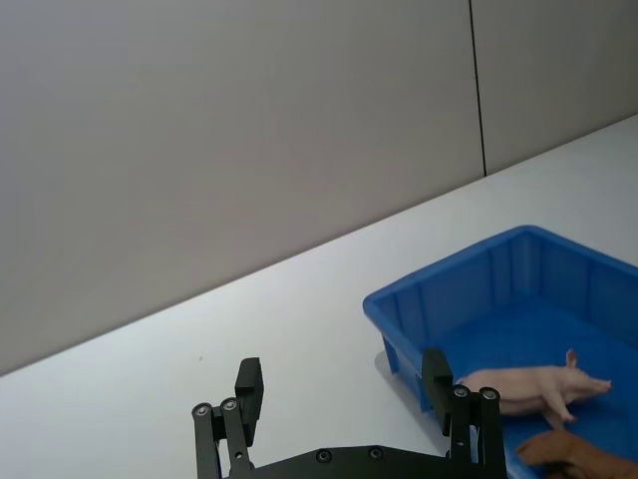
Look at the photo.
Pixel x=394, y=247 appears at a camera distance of 507 millimeters.
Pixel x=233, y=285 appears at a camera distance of 510 millimeters.
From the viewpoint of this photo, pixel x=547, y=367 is 263 millimeters away.
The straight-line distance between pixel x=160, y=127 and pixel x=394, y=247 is 317 millimeters.
